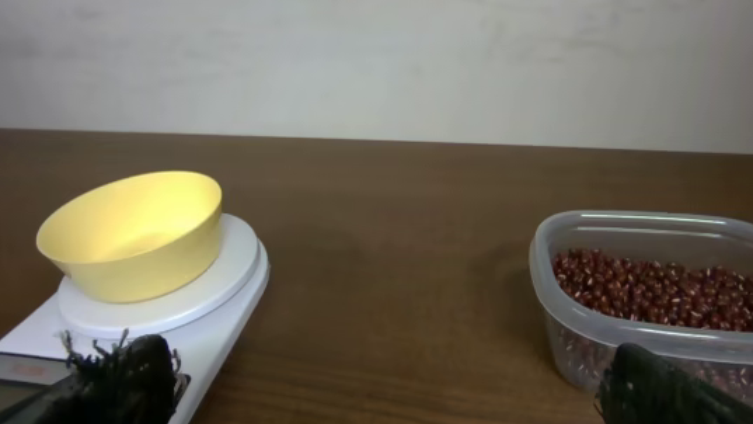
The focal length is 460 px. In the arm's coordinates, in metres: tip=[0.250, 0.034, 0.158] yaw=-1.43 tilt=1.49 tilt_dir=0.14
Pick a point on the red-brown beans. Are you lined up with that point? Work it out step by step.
Red-brown beans: pixel (658, 292)
Going straight down, the gripper lands: below the picture
Gap right in the picture ≈ 0.163 m
Gap up in the picture ≈ 0.160 m
Picture right, in the arm's axes = (cos(yaw), sin(yaw)) = (cos(-1.43), sin(-1.43)) = (0.140, -0.990)
Picture up, in the arm's axes = (-sin(yaw), cos(yaw)) = (0.990, 0.140)
Move = gap right × picture right + gap up × picture up = 0.163 × (0.140, -0.990) + 0.160 × (0.990, 0.140) = (0.181, -0.139) m
New position = tip + move = (0.250, 0.034) + (0.181, -0.139) = (0.431, -0.105) m
Length of the move = √(0.181² + (-0.139)²) = 0.228 m
Lined up (within 0.02 m)? 0.228 ≥ 0.02, so no
